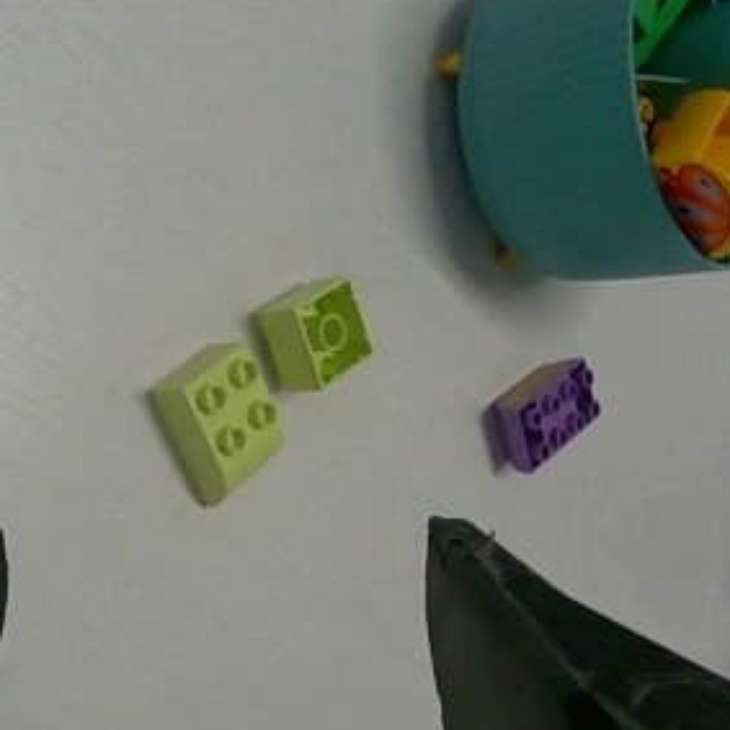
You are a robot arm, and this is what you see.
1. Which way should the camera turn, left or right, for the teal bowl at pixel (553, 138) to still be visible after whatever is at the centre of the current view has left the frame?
right
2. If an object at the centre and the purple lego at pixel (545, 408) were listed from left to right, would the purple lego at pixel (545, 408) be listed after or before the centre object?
after
